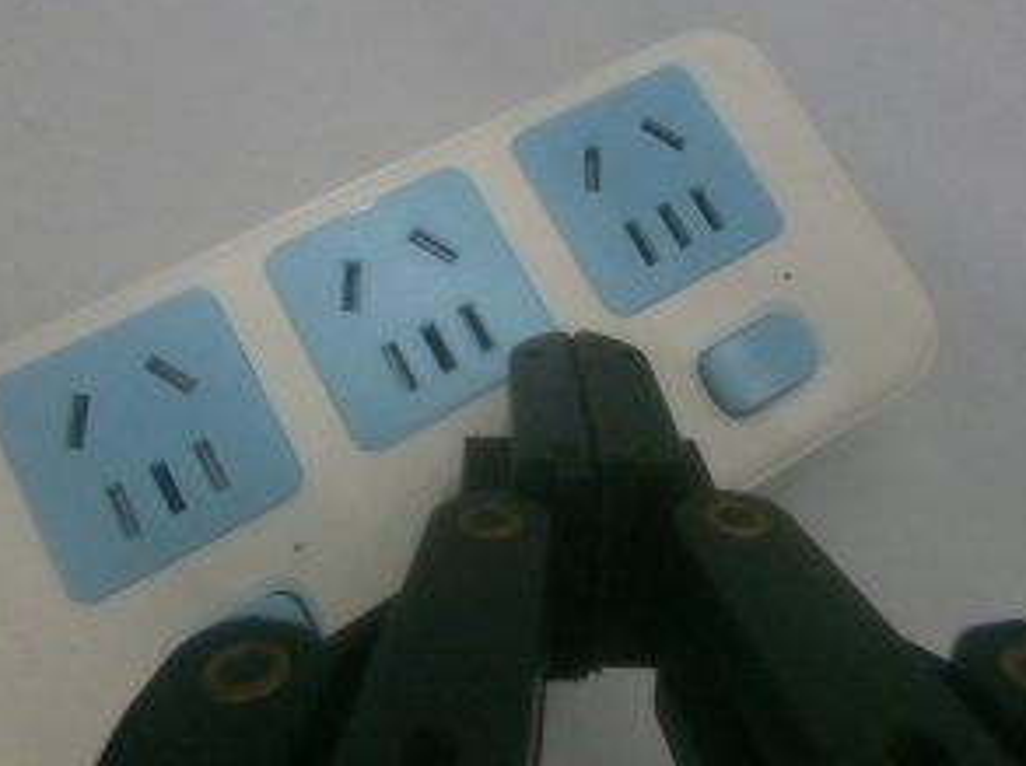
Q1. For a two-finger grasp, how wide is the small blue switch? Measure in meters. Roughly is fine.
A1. 0.01

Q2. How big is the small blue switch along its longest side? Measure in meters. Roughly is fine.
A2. 0.02

